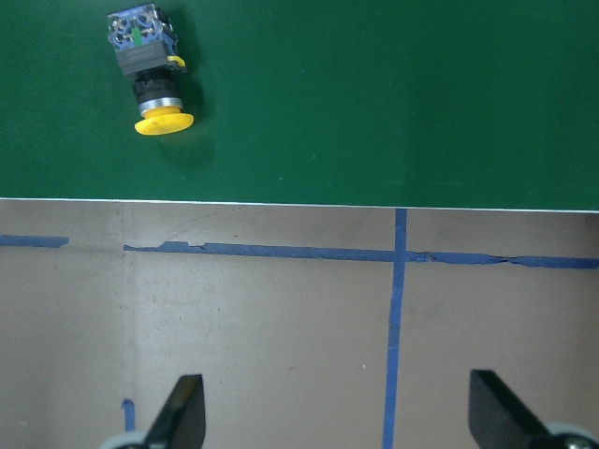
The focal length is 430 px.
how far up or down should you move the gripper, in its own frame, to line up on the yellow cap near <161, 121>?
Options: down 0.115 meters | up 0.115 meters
up 0.115 meters
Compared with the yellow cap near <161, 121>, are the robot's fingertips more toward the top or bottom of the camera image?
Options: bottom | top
bottom
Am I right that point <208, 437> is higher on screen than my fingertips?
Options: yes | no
no
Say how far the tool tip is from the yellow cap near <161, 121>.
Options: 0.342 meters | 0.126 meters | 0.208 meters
0.208 meters
